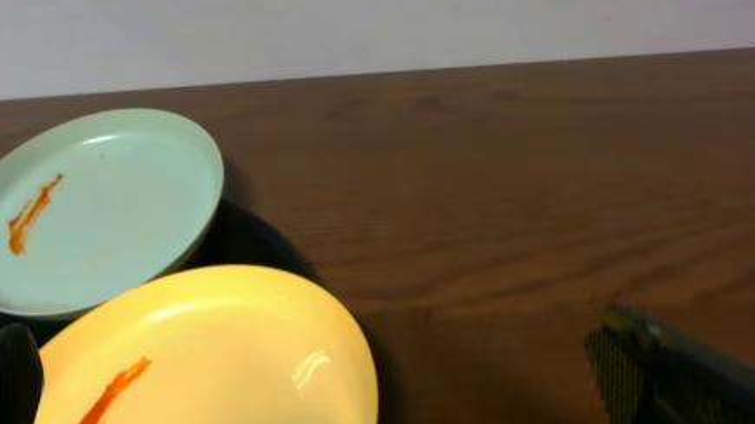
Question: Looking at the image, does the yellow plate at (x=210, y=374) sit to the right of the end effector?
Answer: No.

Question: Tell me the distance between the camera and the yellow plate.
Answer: 27.2 centimetres.

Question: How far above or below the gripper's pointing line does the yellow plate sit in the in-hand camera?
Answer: Down: 13.9 centimetres.

